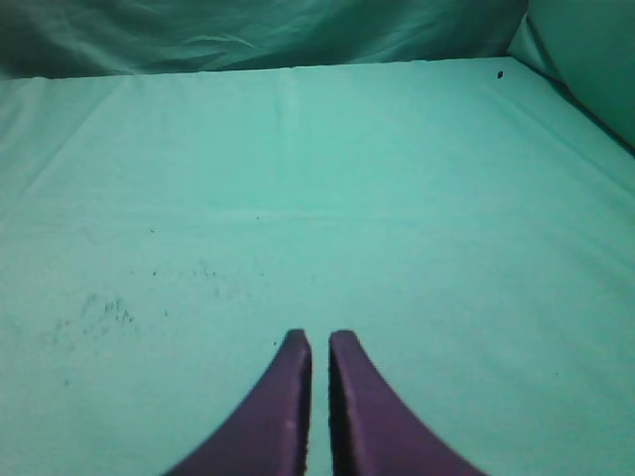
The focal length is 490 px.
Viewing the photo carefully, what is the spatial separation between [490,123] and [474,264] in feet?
0.719

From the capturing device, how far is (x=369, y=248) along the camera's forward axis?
361 mm

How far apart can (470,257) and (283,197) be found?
165mm

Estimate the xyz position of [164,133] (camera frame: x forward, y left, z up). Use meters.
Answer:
(0.536, 0.171, 0.096)

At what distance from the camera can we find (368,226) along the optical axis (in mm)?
381

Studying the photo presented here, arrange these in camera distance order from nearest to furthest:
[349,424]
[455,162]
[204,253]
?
[349,424] → [204,253] → [455,162]

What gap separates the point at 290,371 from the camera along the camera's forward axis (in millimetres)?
92

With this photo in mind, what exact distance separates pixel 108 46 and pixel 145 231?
0.440 m

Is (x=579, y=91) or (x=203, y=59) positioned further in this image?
(x=203, y=59)

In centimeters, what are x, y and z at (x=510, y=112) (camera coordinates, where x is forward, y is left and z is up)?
(51.9, -20.2, 11.5)

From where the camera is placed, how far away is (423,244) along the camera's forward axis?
36.0 centimetres

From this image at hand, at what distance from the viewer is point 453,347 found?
11.25 inches

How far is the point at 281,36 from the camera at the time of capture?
683mm

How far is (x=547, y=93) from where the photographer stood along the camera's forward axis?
1.793ft

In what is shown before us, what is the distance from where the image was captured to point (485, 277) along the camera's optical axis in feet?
1.082

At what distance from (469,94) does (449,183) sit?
0.618 feet

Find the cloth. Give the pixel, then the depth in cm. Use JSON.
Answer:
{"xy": [100, 308], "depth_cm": 32.9}

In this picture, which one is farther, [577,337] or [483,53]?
[483,53]
